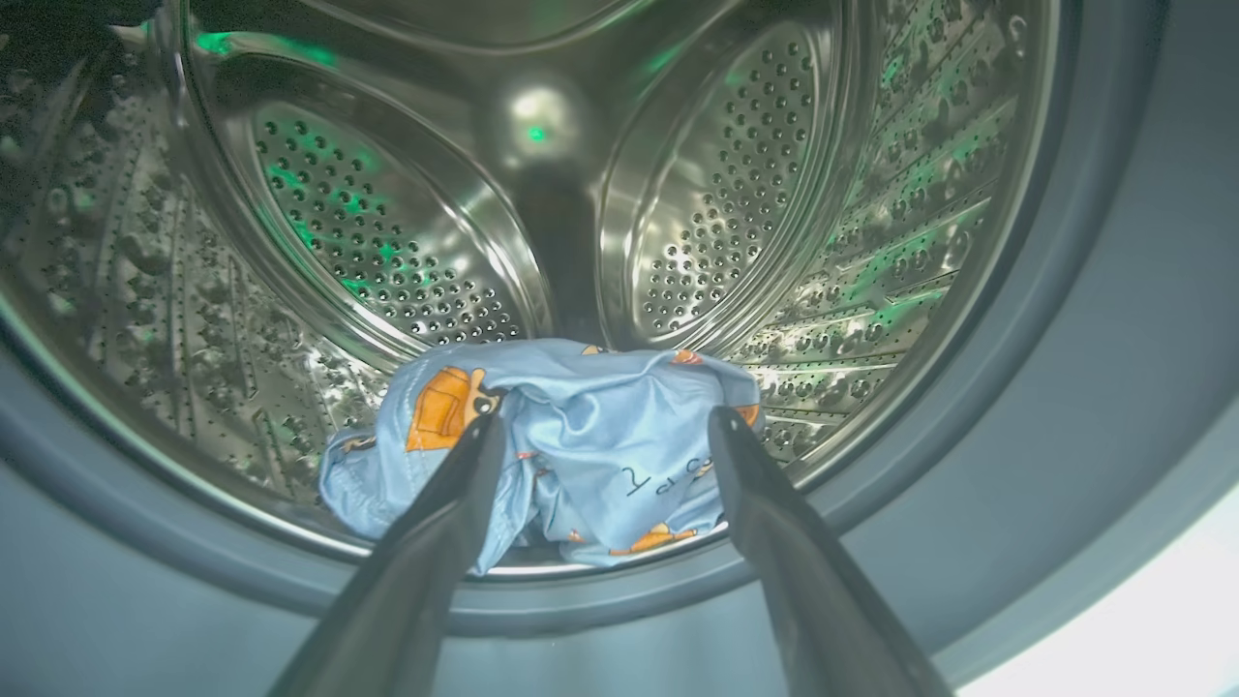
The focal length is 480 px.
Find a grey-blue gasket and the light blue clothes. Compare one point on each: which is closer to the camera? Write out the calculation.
Grey-blue gasket: pixel (1065, 387), depth ≈ 11.7 cm
Light blue clothes: pixel (581, 455), depth ≈ 17.8 cm
Depths: 11.7 < 17.8
Answer: grey-blue gasket
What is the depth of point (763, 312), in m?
0.450
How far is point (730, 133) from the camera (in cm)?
39.5
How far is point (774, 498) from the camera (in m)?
0.079
